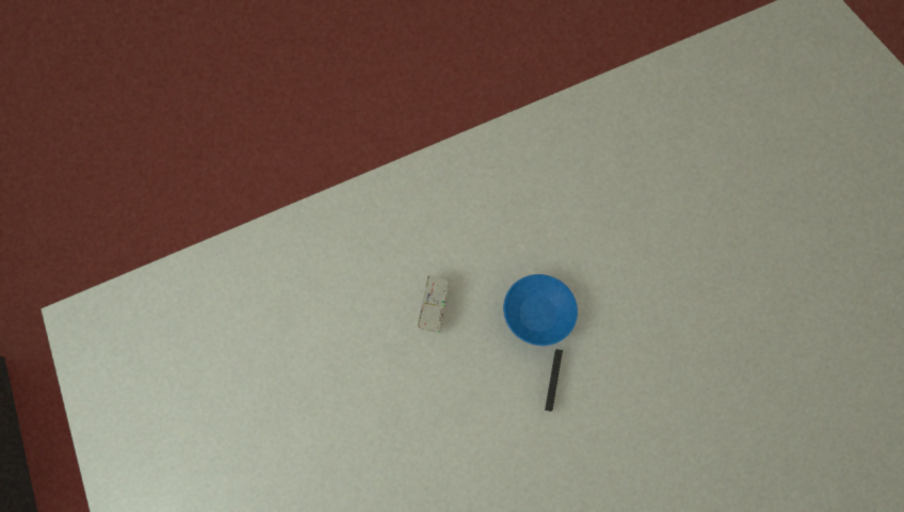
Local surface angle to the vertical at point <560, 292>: 44°
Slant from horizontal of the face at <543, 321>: 0°
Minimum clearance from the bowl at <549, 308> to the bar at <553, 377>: 0.012 m
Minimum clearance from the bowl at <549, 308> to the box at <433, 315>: 0.087 m
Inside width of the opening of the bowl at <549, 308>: 0.107 m
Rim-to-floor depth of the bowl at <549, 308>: 0.025 m
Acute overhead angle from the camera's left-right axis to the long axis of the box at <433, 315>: 80°
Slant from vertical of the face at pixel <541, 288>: 48°
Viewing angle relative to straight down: 21°
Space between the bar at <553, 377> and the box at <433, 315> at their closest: 0.175 m
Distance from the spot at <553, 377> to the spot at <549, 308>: 0.108 m
